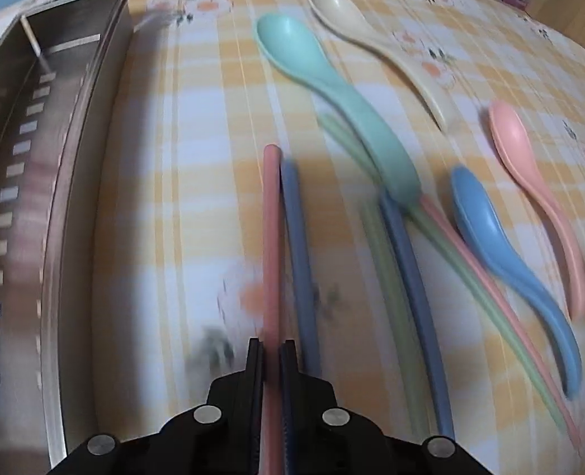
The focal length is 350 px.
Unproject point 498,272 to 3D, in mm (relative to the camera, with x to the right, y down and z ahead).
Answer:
(104, 16, 151)

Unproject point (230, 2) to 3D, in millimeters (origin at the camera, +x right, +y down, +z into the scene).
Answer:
(-45, -190, 226)

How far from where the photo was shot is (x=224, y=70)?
0.19 metres

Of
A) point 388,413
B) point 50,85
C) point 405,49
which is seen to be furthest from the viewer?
point 405,49

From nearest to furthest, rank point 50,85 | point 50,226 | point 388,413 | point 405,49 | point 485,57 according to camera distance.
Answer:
point 50,226, point 388,413, point 50,85, point 405,49, point 485,57

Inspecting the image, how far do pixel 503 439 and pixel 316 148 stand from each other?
0.581ft

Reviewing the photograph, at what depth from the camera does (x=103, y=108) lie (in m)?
0.15

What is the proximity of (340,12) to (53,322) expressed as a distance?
0.26 meters

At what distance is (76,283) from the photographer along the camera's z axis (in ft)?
0.36

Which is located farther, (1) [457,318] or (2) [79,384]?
(1) [457,318]

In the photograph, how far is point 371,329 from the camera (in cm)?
13.8

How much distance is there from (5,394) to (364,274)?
17.4 centimetres

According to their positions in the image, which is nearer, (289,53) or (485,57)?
(289,53)

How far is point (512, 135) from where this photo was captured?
0.19m

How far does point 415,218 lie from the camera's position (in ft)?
0.53

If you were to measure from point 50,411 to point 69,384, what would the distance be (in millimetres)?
14

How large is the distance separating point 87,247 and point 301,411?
108 millimetres

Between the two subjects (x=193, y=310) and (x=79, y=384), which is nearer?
(x=79, y=384)

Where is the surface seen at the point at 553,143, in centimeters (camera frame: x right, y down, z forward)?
(22.0, -8.2, 21.9)

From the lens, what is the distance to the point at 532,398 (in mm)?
134

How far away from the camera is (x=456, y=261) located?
0.16 metres

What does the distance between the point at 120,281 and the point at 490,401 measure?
0.18 metres

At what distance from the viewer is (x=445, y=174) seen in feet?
0.59
